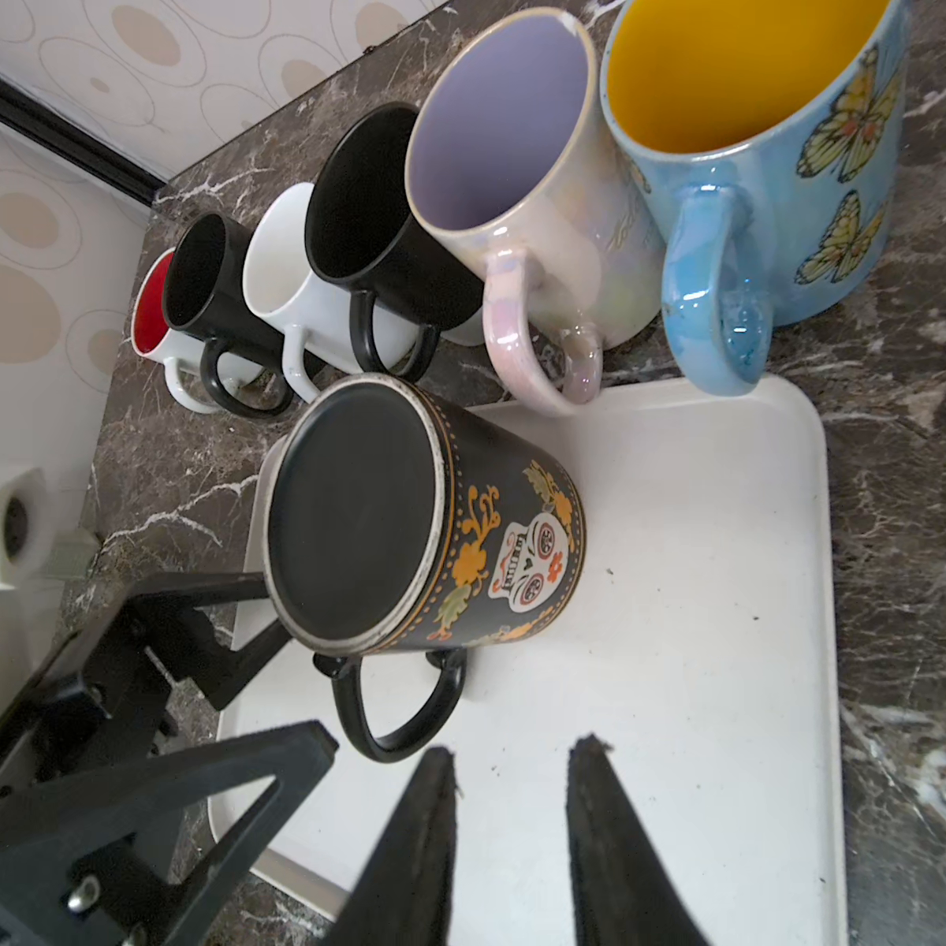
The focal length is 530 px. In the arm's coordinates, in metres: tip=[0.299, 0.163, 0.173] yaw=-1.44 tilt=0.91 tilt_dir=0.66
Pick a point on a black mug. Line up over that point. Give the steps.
Black mug: at (363, 238)
Spot straight below the gripper: (713, 691)
Gap right in the picture ≈ -0.153 m
Gap up in the picture ≈ 0.226 m
Picture right, in the arm's axes = (cos(yaw), sin(yaw)) = (cos(-1.44), sin(-1.44)) = (0.130, -0.991)
Picture up, in the arm's axes = (-sin(yaw), cos(yaw)) = (0.991, 0.130)
Move = gap right × picture right + gap up × picture up = -0.153 × (0.130, -0.991) + 0.226 × (0.991, 0.130) = (0.204, 0.181) m
New position = tip + move = (0.299, 0.163) + (0.204, 0.181) = (0.503, 0.344) m
Length of the move = √(0.204² + 0.181²) = 0.273 m
Lined up to begin with (within 0.02 m)? 0.273 ≥ 0.02, so no
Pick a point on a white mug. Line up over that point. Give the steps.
White mug: at (304, 307)
Spot straight below the gripper: (713, 691)
Gap right in the picture ≈ -0.189 m
Gap up in the picture ≈ 0.192 m
Picture right, in the arm's axes = (cos(yaw), sin(yaw)) = (cos(-1.44), sin(-1.44)) = (0.130, -0.991)
Picture up, in the arm's axes = (-sin(yaw), cos(yaw)) = (0.991, 0.130)
Move = gap right × picture right + gap up × picture up = -0.189 × (0.130, -0.991) + 0.192 × (0.991, 0.130) = (0.166, 0.212) m
New position = tip + move = (0.299, 0.163) + (0.166, 0.212) = (0.465, 0.375) m
Length of the move = √(0.166² + 0.212²) = 0.269 m
Lined up to begin with (within 0.02 m)? 0.269 ≥ 0.02, so no
